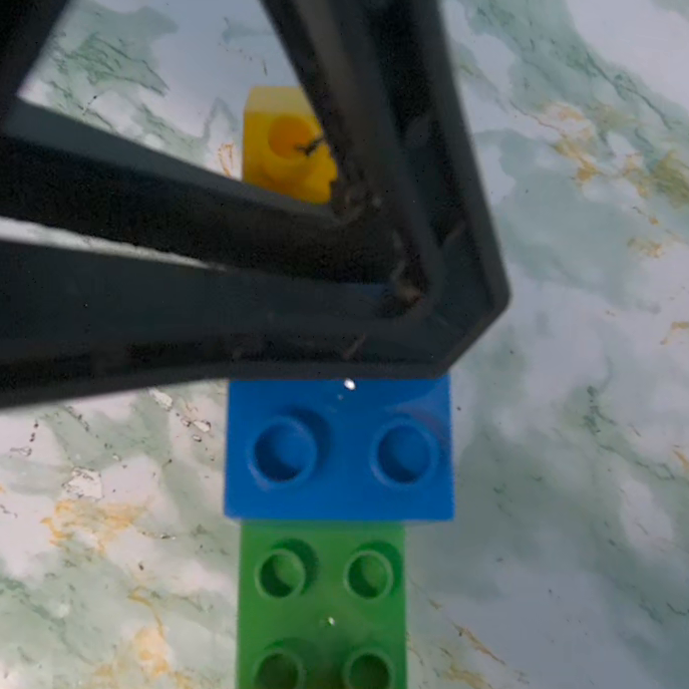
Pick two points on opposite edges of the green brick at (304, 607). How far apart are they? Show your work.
Real span ≈ 2.6 cm
Endpoints: (239, 607), (404, 607)
Span in the image = 404 − 239 = 165 px
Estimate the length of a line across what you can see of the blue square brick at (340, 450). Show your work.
Real span ≈ 3.1 cm
Endpoints: (227, 452), (451, 449)
Span in the image = √((451 − 227)² + (452 − 449)²) = 224 px
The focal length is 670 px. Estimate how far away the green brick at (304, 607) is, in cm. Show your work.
Depth = focal length × real span / span in the image = 670 × 2.6 / 165 = 10.6 cm
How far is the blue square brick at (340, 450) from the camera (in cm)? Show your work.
Depth = focal length × real span / span in the image = 670 × 3.1 / 224 = 9.3 cm
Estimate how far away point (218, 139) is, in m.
0.25
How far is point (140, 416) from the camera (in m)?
0.23
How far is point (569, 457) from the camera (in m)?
0.23
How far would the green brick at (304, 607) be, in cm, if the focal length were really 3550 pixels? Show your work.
Depth = focal length × real span / span in the image = 3550 × 2.6 / 165 = 55.9 cm
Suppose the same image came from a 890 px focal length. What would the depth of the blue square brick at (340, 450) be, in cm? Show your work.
Depth = focal length × real span / span in the image = 890 × 3.1 / 224 = 12.3 cm
